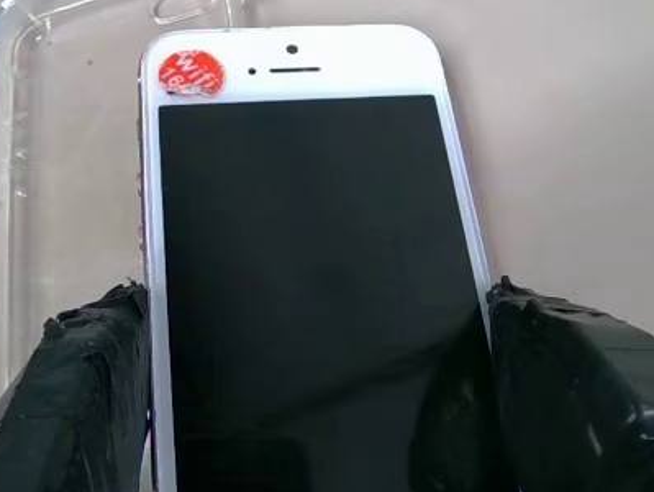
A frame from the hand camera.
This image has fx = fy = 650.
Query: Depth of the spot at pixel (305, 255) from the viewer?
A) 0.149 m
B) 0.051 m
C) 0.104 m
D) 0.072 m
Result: C)
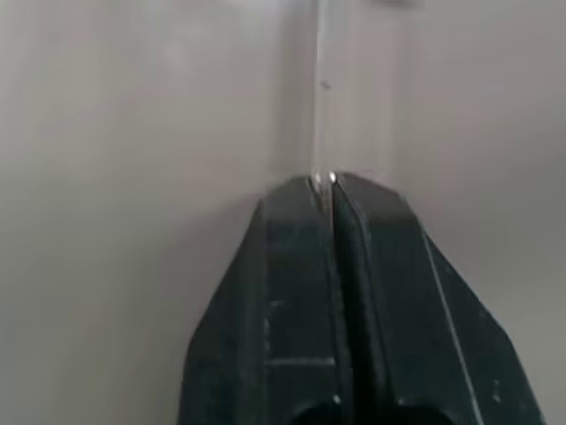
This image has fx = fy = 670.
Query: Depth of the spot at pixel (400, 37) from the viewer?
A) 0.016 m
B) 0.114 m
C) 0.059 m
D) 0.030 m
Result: B)
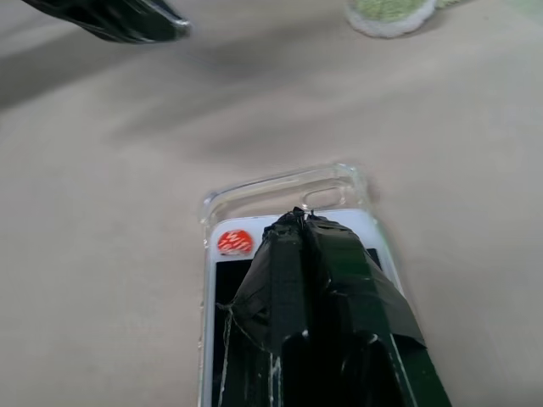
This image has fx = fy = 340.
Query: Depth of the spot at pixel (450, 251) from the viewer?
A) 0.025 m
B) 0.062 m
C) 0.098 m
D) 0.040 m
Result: C)
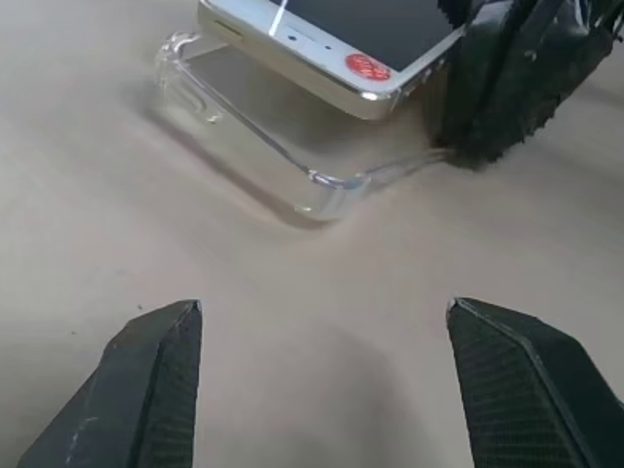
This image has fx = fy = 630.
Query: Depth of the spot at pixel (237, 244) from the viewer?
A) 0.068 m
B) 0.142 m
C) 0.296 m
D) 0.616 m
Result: B)
